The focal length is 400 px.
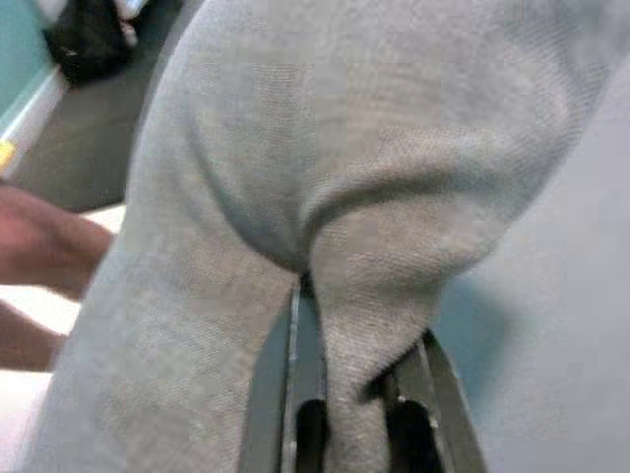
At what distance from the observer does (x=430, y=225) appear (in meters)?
0.071

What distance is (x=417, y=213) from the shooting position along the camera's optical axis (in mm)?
72

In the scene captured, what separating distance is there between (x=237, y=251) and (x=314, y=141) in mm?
42

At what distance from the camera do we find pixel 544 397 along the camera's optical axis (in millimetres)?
196

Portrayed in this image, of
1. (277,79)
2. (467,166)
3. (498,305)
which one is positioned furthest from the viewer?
(498,305)

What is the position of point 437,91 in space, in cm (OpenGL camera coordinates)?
(2.3, 2.8, -7.7)

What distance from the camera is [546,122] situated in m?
0.077

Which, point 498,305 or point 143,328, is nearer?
point 143,328

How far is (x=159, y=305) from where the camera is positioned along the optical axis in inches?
4.48

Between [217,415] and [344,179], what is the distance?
0.064m

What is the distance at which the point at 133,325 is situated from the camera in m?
0.114

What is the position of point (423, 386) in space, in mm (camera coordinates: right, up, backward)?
(17, -25, -67)

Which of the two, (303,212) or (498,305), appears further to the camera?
(498,305)

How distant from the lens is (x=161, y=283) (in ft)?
0.382

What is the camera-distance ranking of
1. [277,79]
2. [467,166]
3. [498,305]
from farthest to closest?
[498,305], [277,79], [467,166]

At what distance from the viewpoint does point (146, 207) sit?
12.8 centimetres

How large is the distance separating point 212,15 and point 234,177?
0.148 feet

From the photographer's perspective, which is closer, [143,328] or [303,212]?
[303,212]

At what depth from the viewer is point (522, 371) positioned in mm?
206

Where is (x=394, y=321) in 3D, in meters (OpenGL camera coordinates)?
(0.013, -0.015, -0.070)

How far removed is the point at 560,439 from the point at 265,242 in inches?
6.81

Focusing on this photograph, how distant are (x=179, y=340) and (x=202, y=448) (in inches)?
1.09

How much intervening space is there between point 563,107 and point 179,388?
10.8 centimetres
